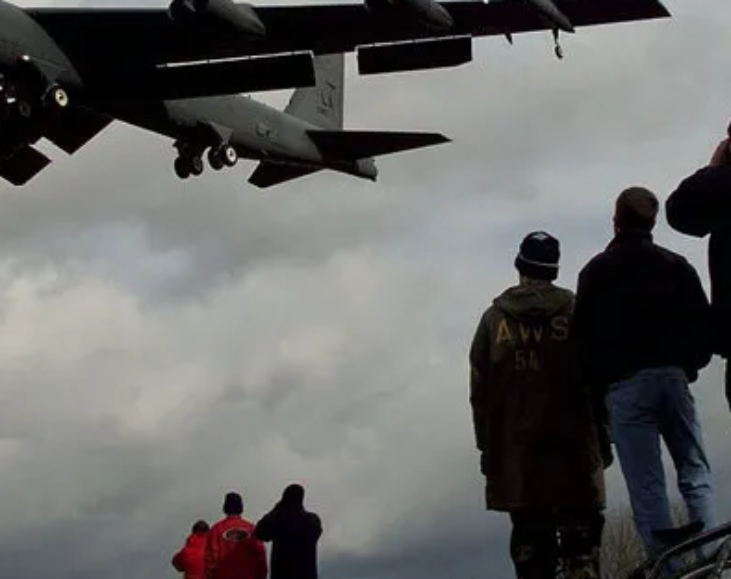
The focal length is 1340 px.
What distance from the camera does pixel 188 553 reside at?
50.3 feet

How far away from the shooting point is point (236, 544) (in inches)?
536

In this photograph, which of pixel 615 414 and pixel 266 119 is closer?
pixel 615 414

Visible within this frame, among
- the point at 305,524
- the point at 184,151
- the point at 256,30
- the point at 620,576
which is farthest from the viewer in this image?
the point at 184,151

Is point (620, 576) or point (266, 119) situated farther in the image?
point (266, 119)

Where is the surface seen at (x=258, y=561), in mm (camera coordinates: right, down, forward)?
(-1088, 2772, 13690)

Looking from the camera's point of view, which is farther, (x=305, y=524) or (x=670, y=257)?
(x=305, y=524)

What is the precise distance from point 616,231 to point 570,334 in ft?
1.86

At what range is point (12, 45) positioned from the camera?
71.1 ft

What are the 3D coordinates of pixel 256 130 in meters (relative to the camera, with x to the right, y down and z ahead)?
(-2.15, -3.14, 26.43)

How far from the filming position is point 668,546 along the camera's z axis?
18.2 feet

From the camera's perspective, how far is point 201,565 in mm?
15267

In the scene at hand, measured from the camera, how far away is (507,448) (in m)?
6.69

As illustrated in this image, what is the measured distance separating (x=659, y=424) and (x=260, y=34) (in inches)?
606

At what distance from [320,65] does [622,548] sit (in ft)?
53.2

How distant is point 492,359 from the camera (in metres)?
6.82

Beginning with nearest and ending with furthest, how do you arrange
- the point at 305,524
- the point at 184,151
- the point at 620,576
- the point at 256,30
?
the point at 620,576, the point at 305,524, the point at 256,30, the point at 184,151

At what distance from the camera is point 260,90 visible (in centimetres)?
2308

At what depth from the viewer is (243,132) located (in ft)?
85.6

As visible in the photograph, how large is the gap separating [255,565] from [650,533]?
26.4 ft

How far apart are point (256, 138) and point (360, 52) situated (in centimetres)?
460

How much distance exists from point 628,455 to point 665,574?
2.93 ft

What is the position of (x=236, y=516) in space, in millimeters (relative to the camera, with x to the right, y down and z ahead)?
(-1344, 2369, 13993)
